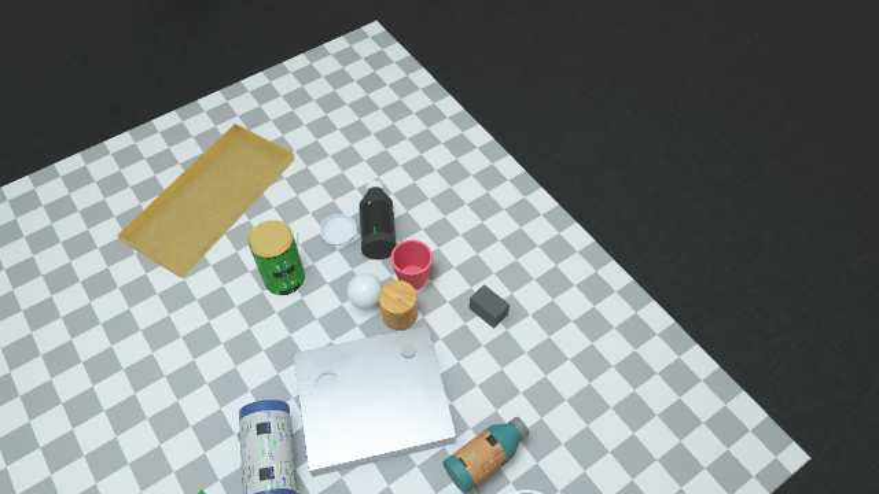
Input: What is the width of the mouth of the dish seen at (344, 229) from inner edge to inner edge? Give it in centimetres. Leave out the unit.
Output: 5.7
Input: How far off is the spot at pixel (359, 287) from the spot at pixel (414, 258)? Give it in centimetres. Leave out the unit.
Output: 11.2
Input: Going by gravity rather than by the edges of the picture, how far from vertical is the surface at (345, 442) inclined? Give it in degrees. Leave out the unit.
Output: 90
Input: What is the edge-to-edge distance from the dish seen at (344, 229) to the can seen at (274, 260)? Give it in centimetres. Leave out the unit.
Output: 5.7
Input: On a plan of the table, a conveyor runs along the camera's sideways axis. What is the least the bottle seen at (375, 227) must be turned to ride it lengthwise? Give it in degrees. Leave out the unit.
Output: 84
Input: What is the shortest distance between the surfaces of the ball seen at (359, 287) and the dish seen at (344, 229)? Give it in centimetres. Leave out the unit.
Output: 8.2
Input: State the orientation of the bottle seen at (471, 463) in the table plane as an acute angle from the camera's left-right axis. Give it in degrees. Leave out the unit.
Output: 37
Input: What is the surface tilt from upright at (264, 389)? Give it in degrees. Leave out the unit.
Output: 90
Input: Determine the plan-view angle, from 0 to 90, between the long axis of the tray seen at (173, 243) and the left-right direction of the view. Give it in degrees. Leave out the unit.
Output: 58
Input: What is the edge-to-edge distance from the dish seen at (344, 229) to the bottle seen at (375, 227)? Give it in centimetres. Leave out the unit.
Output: 1.0
